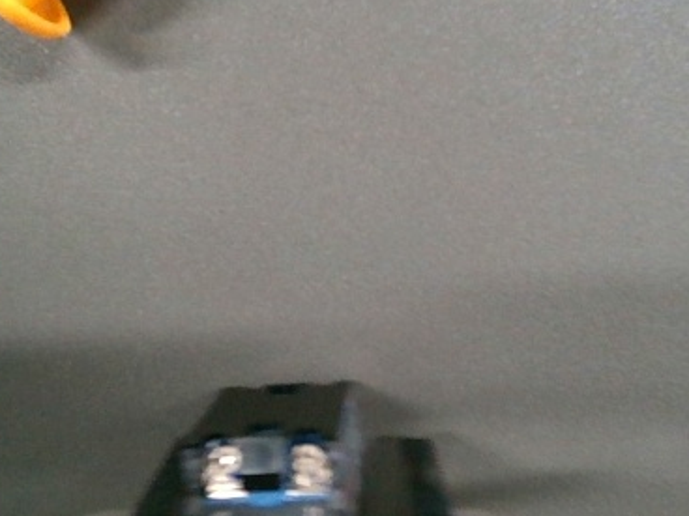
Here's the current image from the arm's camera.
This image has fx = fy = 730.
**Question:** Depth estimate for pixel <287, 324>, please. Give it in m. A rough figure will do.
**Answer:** 0.16

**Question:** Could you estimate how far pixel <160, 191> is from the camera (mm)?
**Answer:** 161

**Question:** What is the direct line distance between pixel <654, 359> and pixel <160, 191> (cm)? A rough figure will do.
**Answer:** 12

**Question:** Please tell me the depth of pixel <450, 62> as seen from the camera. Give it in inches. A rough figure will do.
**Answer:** 6

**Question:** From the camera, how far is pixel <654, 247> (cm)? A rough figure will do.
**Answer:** 16

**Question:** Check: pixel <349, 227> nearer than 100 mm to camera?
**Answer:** no

